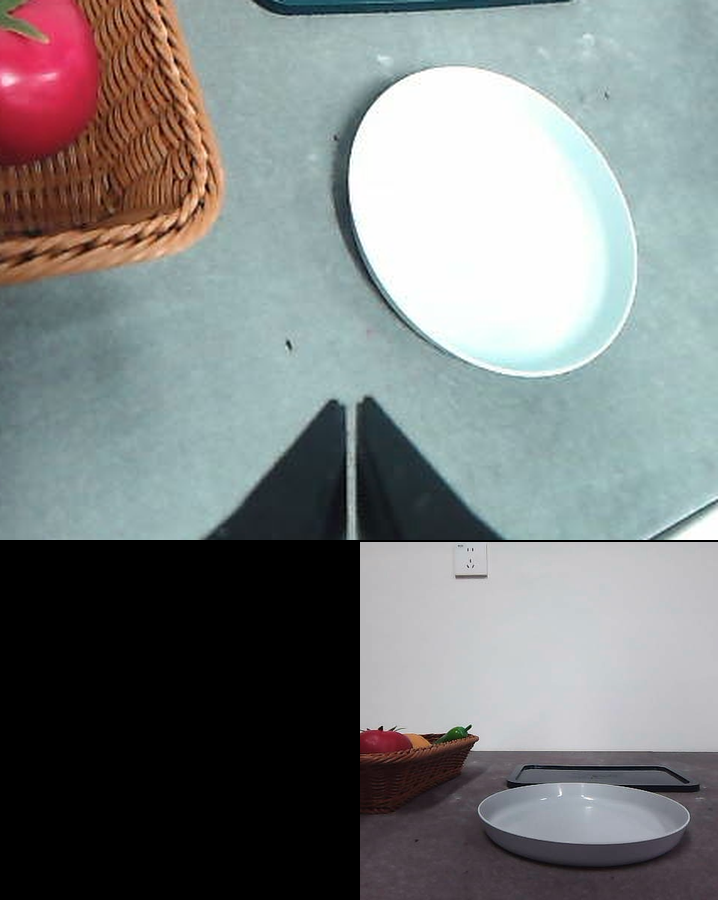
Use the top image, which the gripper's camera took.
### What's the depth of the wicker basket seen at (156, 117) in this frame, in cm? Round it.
It's roughly 33 centimeters from the lens.

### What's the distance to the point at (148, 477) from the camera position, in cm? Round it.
33 centimeters.

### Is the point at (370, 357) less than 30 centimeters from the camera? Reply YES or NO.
NO

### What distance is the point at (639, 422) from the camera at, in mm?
Its depth is about 443 millimeters.

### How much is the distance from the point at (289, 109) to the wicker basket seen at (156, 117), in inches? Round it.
Close to 4 inches.

